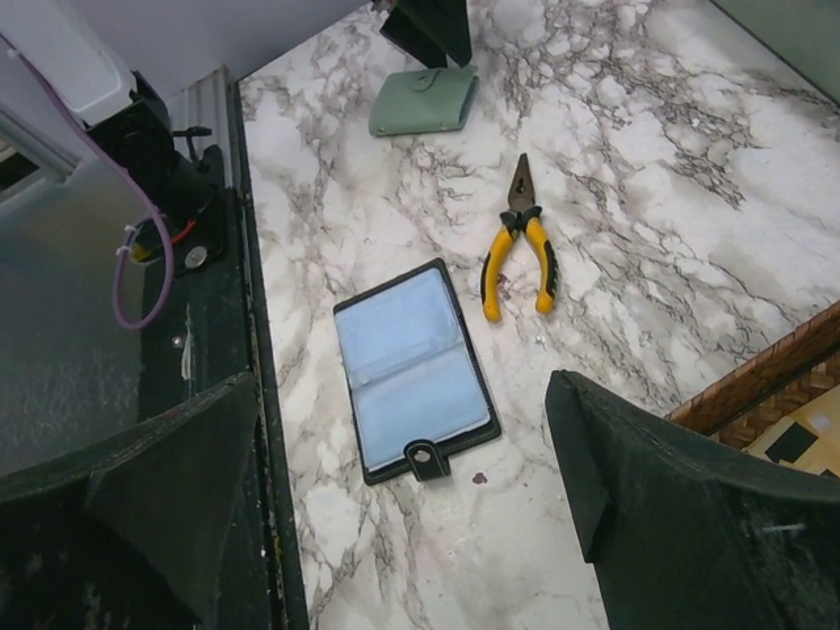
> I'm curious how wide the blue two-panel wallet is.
10.1 cm
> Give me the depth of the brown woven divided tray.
28.1 cm
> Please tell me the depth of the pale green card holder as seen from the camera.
51.7 cm
